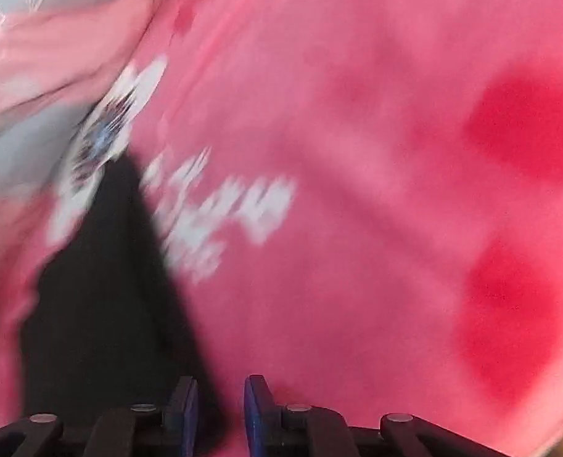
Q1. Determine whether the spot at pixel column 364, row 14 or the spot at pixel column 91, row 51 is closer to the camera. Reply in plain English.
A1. The spot at pixel column 364, row 14 is in front.

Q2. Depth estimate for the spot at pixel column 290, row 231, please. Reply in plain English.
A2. Somewhere near 18.8 cm.

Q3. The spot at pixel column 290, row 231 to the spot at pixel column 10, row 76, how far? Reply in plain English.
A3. Approximately 46.5 cm.

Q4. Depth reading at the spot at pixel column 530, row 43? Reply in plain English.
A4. Around 13.8 cm.

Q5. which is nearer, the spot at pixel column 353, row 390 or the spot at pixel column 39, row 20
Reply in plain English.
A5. The spot at pixel column 353, row 390 is in front.

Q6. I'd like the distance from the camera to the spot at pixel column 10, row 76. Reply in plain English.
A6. About 46.5 cm from the camera.

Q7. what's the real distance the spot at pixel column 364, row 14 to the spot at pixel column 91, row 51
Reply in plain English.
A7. I get 40.4 cm.

